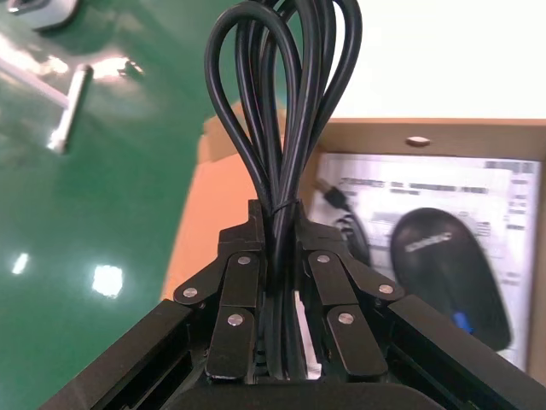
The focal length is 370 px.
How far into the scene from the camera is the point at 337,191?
13.62 inches

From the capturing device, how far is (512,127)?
0.26 m

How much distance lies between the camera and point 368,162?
1.124ft

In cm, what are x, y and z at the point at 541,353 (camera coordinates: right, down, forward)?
(16.4, 9.1, 23.4)

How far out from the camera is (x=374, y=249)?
0.32 m

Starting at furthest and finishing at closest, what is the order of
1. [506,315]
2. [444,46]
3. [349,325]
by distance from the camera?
[444,46], [506,315], [349,325]

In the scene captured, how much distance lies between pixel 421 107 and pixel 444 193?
0.269 ft

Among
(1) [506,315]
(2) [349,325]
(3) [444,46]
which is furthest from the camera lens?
(3) [444,46]

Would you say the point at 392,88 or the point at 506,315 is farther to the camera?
the point at 392,88

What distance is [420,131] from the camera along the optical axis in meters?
0.29

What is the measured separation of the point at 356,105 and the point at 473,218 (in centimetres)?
14.6

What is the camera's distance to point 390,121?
0.30m

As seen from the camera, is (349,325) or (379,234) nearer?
(349,325)

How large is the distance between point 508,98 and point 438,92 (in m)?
0.05

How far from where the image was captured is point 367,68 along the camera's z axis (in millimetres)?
366

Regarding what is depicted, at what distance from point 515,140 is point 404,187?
0.09 metres

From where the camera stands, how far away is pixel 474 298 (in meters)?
0.25

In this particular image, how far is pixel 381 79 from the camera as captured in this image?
35.7 centimetres

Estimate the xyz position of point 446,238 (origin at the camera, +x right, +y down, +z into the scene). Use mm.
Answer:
(122, 24, 268)

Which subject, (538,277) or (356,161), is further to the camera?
(356,161)

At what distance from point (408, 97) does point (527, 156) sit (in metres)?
0.11

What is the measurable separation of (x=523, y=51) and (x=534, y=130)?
0.10m

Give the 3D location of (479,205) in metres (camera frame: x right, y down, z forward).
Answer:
(0.159, 0.000, 0.295)
